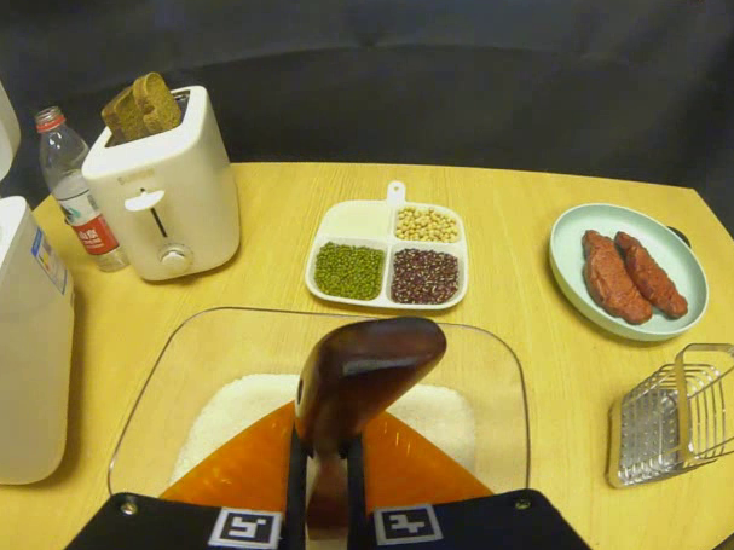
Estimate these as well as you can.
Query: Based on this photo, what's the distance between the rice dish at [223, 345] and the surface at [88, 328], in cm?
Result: 17 centimeters.
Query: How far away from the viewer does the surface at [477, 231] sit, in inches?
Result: 17 inches.
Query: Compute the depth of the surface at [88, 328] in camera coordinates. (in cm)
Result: 34 centimeters.
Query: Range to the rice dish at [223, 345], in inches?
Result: 13 inches.
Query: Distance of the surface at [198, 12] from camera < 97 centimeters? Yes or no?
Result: Yes.
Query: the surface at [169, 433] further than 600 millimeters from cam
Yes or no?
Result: No.
